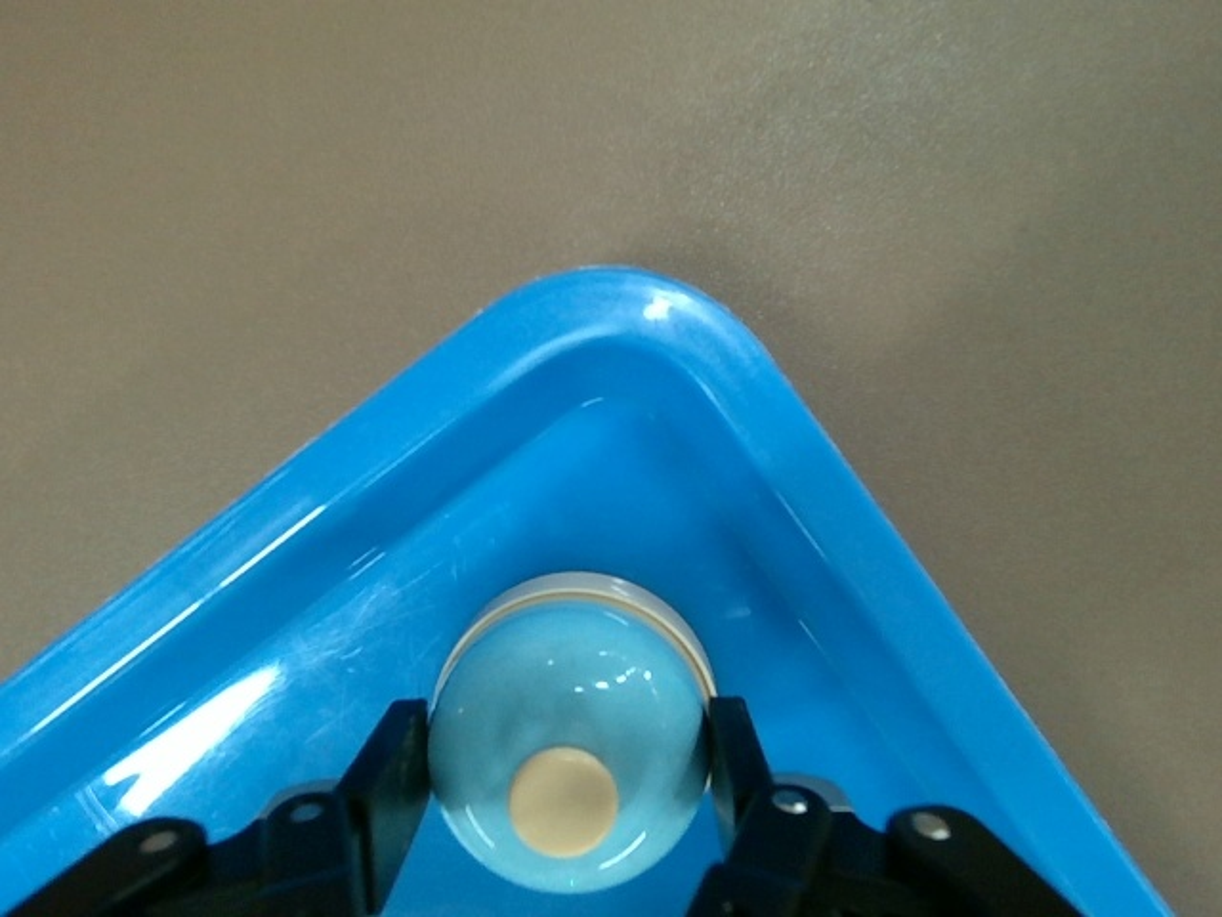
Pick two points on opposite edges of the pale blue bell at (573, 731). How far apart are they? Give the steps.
True size ≈ 5.4 cm
Opposite edges: (431, 722), (703, 741)
Size in the image = √((703 - 431)² + (741 - 722)²) = 273 px
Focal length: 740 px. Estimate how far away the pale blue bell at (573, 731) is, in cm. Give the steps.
Depth = focal length × true size / size in the image = 740 × 5.4 / 273 = 14.6 cm
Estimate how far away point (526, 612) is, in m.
0.152
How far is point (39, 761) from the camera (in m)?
0.152
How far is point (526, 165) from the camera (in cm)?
16.7
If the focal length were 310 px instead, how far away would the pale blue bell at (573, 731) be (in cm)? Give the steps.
Depth = focal length × true size / size in the image = 310 × 5.4 / 273 = 6.1 cm
